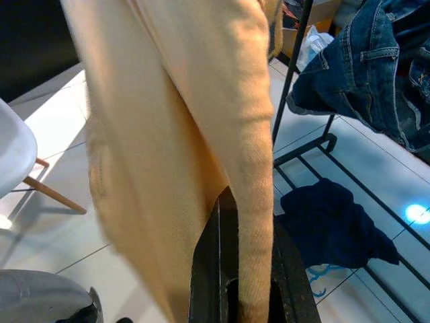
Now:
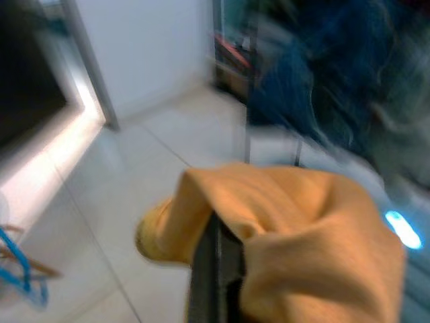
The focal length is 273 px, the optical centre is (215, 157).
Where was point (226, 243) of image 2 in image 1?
on the gripper
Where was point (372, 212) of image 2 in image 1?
on the gripper
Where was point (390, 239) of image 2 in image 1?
on the gripper
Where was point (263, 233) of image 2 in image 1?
out of view
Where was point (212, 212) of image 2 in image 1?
on the gripper
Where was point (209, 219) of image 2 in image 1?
on the gripper
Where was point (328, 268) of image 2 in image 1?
out of view
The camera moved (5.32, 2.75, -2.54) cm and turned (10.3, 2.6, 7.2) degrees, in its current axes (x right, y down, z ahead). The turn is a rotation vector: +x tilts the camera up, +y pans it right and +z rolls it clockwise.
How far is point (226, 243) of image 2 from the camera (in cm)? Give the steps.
Same point in image 1: it moves with the camera, so can't triangulate
Depth ≈ 7.0 cm
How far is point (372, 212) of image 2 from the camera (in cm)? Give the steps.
Same point in image 1: it moves with the camera, so can't triangulate
Depth ≈ 8.7 cm
